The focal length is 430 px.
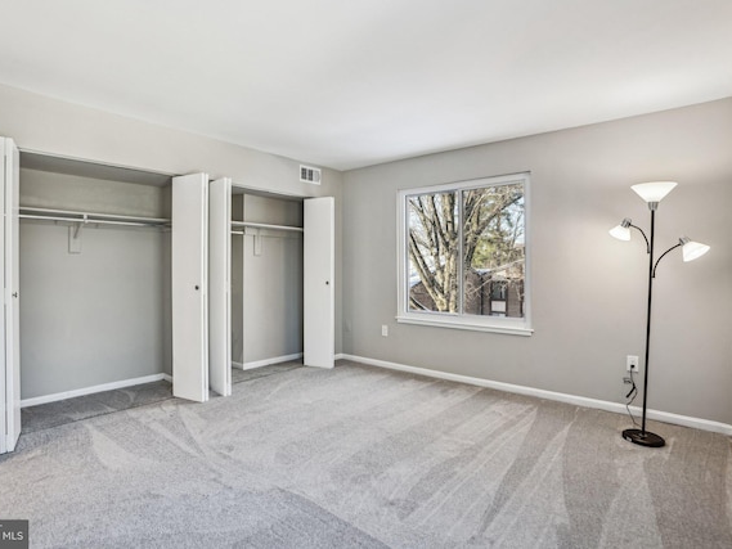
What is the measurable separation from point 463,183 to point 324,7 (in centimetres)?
280

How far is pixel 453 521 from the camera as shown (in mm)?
2073

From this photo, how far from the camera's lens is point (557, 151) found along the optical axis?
12.9ft

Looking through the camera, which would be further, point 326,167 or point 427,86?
point 326,167

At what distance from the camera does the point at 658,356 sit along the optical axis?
11.3 ft

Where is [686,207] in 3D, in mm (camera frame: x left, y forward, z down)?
(-2413, 3339, -505)

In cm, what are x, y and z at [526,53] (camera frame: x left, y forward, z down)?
(-93, 255, -129)

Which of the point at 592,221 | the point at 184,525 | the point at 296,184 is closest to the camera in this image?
the point at 184,525

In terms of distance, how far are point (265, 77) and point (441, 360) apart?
326 centimetres

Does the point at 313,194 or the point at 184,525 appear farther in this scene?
the point at 313,194

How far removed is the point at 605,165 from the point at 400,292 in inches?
94.4

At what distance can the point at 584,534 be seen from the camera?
1996 mm

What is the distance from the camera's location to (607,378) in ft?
12.1

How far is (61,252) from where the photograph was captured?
3847 millimetres

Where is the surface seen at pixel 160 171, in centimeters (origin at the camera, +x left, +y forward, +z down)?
(183, 376, -91)

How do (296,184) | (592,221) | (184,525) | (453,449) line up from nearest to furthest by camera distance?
(184,525), (453,449), (592,221), (296,184)

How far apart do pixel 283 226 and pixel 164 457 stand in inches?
120

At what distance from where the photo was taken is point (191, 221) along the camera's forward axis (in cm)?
377

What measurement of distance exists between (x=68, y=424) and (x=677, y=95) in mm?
5079

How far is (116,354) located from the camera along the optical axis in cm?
423

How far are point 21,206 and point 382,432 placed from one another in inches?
139

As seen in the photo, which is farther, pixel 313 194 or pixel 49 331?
pixel 313 194

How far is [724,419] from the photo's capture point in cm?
321
